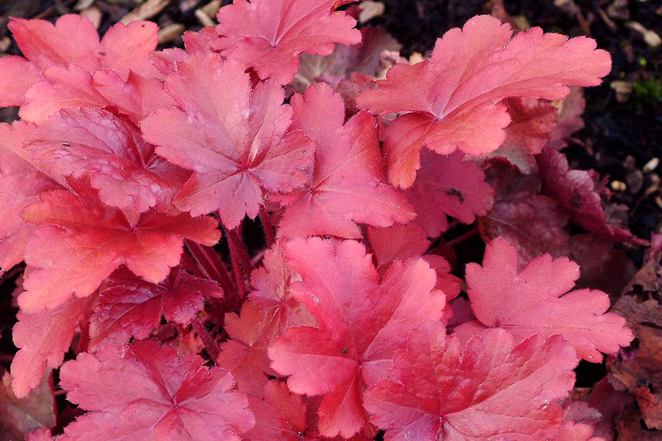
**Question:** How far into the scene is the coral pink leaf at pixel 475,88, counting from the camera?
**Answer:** 15.3 in.

